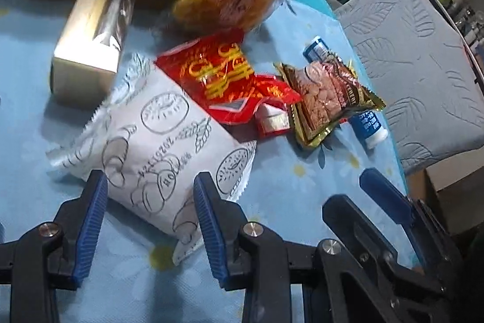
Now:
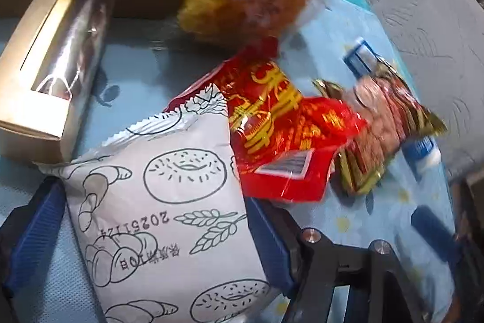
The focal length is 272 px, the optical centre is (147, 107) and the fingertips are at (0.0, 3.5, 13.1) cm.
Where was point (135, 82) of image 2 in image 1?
[141, 51]
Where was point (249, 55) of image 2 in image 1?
[220, 37]
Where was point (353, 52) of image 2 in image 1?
[310, 48]
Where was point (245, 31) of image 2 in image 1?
[220, 22]
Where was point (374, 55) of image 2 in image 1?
[327, 49]
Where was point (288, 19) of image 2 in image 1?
[252, 16]
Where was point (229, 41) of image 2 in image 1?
[209, 29]
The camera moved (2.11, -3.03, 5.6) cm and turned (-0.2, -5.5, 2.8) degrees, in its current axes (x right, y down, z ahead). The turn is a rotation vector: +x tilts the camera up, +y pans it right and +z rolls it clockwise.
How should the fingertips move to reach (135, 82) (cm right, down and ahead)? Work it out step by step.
In image 1: (141, 51)
Lens distortion: small
With the camera's turn undone = (141, 51) rotated by (0.2, 5.5, -2.8) degrees = (164, 50)
Disparity in y = 50 - 82 = -32 px
Pixels from centre = 50 - 107 = -57 px
Depth = (focal length * move down - pixels from centre * move ahead) / disparity = (272 * (-3.03) - (-57) * 5.6) / (-32) = (-824.16 - (-319.2)) / (-32) = -504.96 / (-32) = 15.8 cm
Right of the camera = (x - centre x) * depth / focal length = (135 - 147) * 15.8 / 272 = -0.7 cm
Down from the camera = (y - centre y) * depth / focal length = (82 - 107) * 15.8 / 272 = -1.5 cm
From the fingertips = (right, down, depth) - fingertips = (-0.7, -1.5, 15.8) - (0.0, 3.5, 13.1) = (-0.7, -5.0, 2.7) cm
Between the fingers? no
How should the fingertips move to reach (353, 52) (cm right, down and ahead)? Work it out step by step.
In image 1: (310, 48)
Lens distortion: too large to triangulate
Estimated depth ~ 19.4 cm
Right of the camera ~ 19.0 cm
Down from the camera ~ -5.0 cm
From the fingertips = (right, down, depth) - fingertips = (19.0, -5.0, 19.4) - (0.0, 3.5, 13.1) = (19.0, -8.5, 6.3) cm
Between the fingers? no
